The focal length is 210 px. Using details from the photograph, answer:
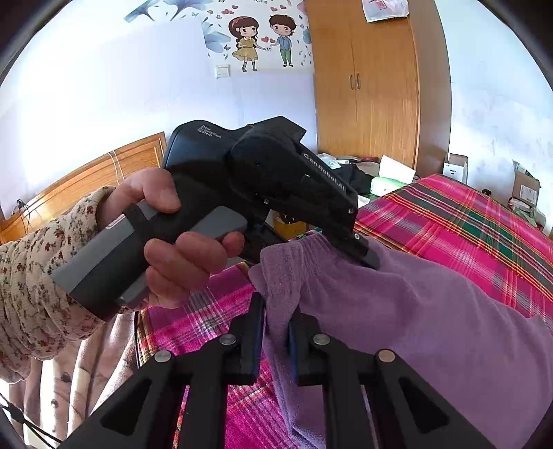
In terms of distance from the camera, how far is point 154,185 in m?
0.096

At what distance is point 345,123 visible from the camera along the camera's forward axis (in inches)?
44.84

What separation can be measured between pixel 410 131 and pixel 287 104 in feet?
2.733

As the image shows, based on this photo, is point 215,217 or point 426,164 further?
point 426,164

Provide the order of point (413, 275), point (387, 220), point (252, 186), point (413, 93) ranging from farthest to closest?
point (413, 93) > point (387, 220) > point (413, 275) > point (252, 186)

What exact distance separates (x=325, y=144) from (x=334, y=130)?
15.3 cm

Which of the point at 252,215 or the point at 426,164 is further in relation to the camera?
the point at 426,164

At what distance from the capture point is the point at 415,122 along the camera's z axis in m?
0.728

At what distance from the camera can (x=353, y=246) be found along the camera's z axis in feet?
0.523

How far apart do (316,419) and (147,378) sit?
0.304 ft

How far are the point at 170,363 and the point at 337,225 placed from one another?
0.133 metres

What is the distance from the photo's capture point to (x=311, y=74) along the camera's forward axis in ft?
3.812

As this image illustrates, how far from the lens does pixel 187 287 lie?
103 millimetres

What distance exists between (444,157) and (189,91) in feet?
5.453

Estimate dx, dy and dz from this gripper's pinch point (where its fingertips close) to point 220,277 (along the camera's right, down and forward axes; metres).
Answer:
(-0.059, 0.001, 0.089)

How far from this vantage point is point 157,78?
0.788 meters

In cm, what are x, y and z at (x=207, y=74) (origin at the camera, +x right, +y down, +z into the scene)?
(-39.3, -98.7, 91.0)

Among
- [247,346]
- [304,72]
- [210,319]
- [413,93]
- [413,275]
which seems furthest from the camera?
[304,72]

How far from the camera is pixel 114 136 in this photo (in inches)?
32.96

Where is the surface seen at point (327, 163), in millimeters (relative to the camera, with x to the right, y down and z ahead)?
(232, -345, 862)

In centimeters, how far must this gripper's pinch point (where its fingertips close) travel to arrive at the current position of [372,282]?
7.4

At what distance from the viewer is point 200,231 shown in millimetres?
109

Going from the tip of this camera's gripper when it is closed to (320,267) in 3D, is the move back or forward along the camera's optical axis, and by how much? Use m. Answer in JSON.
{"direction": "forward", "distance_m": 0.027}

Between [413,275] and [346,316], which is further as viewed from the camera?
[413,275]

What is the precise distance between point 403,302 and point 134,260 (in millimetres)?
172

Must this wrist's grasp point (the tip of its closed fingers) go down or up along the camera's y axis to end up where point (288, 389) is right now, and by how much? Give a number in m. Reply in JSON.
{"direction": "down", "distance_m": 0.046}

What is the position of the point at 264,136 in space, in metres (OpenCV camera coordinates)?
(-0.005, -0.054, 0.099)
